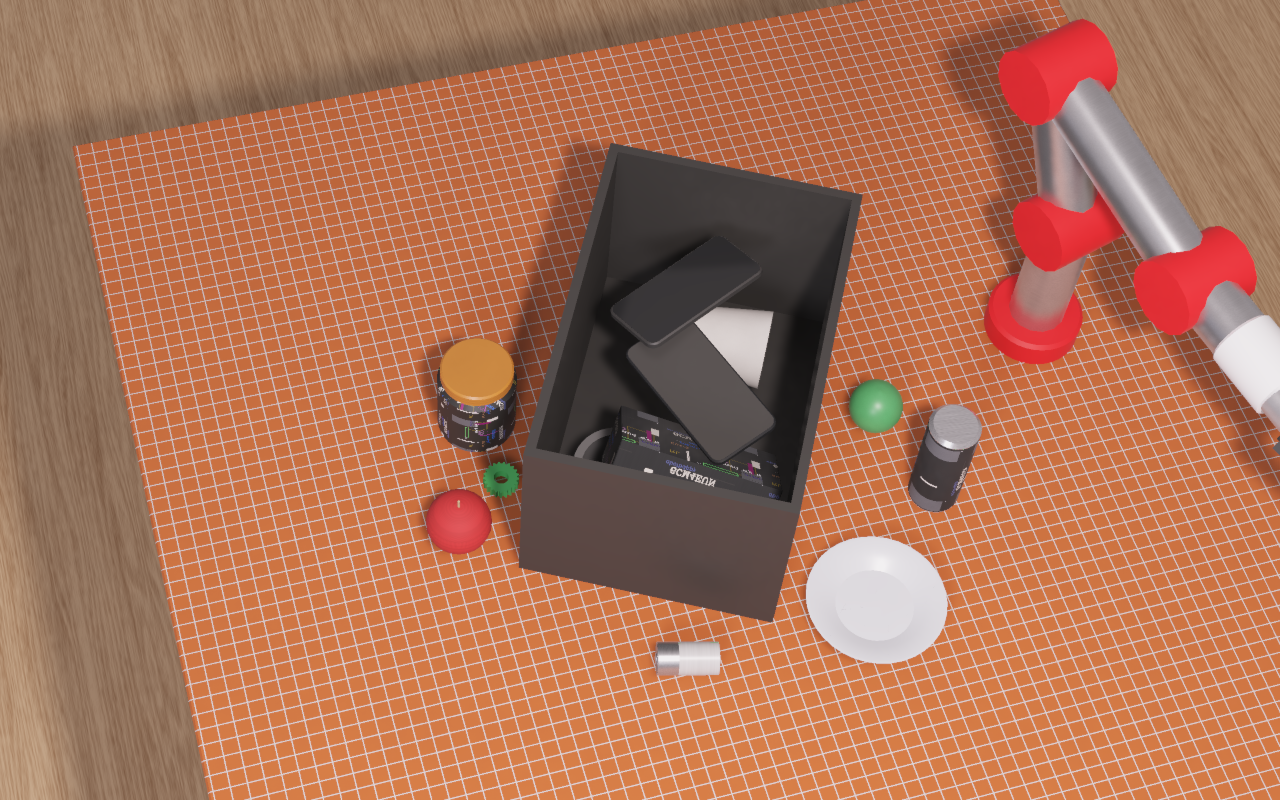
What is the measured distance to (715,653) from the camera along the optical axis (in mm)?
2180

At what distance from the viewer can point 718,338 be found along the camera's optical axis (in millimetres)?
2327

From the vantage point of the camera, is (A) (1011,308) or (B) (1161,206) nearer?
(B) (1161,206)

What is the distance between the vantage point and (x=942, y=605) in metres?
2.24

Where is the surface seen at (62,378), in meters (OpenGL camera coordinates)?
(-0.869, 0.032, -3.376)

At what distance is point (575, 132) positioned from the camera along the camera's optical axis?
100.71 inches

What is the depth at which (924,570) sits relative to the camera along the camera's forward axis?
2.27 meters

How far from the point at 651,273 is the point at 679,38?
1.192ft

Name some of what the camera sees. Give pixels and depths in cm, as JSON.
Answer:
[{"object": "gear", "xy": [499, 487], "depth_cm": 229.0}, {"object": "jar", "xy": [476, 395], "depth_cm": 223.7}]

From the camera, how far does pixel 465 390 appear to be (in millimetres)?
2240

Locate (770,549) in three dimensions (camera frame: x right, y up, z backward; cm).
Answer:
(12.3, -14.1, -211.8)

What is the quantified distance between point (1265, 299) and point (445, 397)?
5.933ft

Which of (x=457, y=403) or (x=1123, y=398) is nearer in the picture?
(x=457, y=403)

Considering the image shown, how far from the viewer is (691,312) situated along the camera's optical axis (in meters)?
2.23

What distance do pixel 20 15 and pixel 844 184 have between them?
179.6 cm

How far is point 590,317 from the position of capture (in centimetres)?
235.3

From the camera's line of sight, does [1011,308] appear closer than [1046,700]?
No

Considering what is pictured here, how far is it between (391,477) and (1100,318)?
79.6 cm
